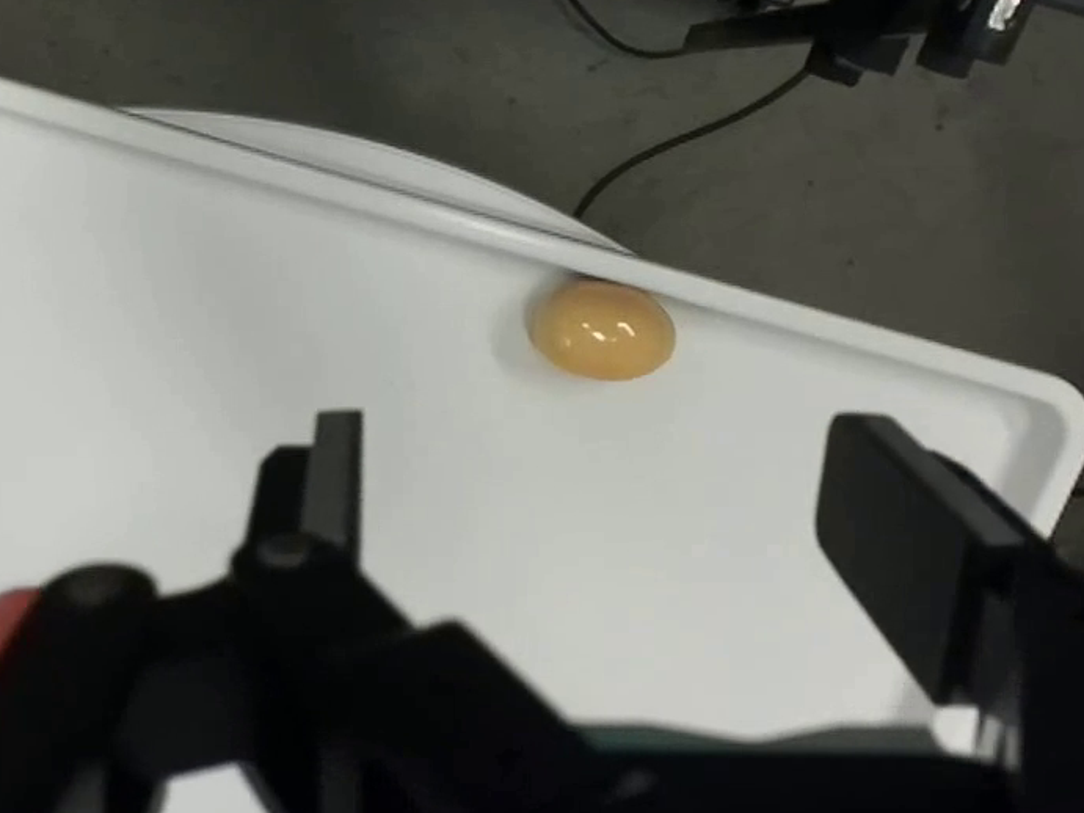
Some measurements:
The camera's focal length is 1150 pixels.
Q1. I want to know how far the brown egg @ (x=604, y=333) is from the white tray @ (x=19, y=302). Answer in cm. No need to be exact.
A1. 28

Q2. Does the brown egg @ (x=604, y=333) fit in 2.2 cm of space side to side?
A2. No

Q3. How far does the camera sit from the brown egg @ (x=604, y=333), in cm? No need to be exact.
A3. 52

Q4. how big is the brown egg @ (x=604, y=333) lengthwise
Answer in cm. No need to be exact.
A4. 7

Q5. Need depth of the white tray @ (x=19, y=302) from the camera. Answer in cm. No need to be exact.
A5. 56

